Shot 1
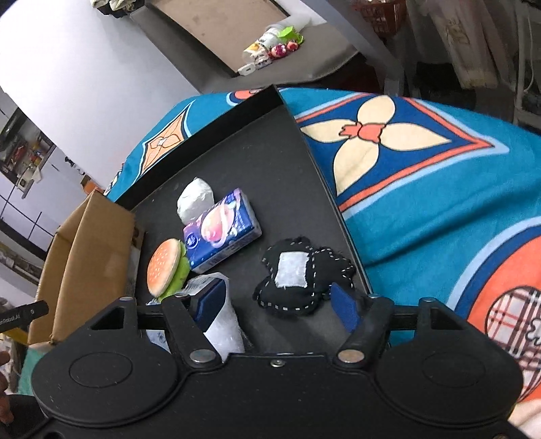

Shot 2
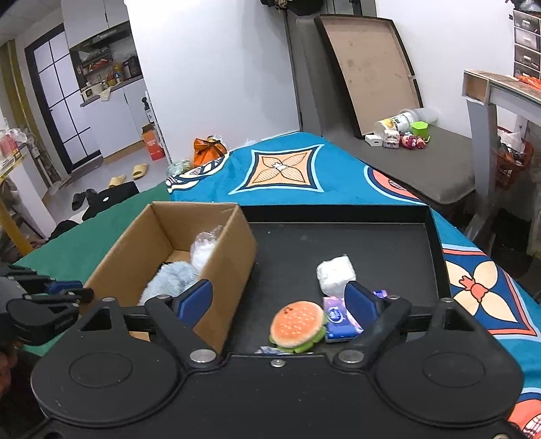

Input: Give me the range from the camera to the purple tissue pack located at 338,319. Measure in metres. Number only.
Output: 0.245
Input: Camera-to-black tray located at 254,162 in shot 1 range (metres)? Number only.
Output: 0.274
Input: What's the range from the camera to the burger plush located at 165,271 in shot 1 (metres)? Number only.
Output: 0.208
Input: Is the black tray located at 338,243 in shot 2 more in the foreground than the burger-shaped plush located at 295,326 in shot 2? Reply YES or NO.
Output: NO
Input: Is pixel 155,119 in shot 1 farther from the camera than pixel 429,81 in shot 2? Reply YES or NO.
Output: YES
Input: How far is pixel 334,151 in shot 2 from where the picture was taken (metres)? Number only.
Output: 0.560
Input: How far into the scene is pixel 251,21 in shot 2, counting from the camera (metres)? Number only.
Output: 1.154
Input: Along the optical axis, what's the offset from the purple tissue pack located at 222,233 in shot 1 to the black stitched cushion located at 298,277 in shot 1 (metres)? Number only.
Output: -0.050
